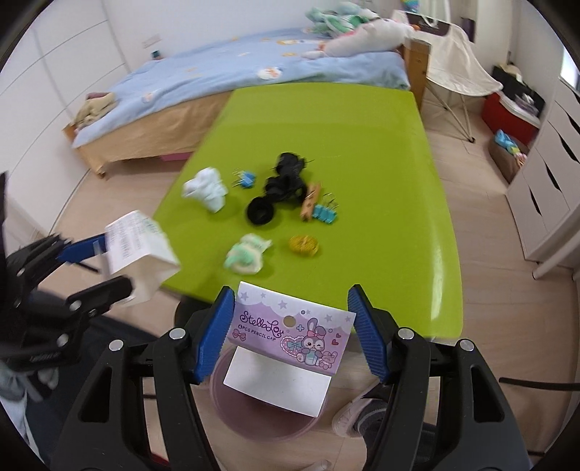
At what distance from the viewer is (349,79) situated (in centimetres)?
48.3

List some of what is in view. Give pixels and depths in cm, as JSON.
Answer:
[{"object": "purple pencil-cap card", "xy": [290, 333], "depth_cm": 10.6}, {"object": "wooden clothespin", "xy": [310, 205], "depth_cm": 26.8}, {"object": "pink bin", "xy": [268, 417], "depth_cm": 37.5}, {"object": "box", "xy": [140, 250], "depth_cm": 13.0}]

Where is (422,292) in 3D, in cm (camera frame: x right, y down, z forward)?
(14.2, 6.1, 20.4)

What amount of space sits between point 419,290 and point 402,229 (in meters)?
0.078

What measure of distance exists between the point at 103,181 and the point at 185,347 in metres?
1.790

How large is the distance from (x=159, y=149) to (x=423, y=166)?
1.026 m

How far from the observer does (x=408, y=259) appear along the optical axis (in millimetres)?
226

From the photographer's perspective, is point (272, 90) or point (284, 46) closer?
point (272, 90)

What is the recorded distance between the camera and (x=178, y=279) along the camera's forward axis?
25.1 cm

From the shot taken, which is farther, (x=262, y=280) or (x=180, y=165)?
(x=180, y=165)

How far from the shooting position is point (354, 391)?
44.6 cm

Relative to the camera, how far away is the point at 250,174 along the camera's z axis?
12.58 inches

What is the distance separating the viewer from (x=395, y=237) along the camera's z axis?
9.53 inches

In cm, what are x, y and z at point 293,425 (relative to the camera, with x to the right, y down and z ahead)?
(0.7, 38.5, 32.7)

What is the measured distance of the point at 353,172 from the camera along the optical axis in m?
0.305

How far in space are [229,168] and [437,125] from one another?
48.97 inches

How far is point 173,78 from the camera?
0.809 meters

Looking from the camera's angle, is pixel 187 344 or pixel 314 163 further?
pixel 314 163
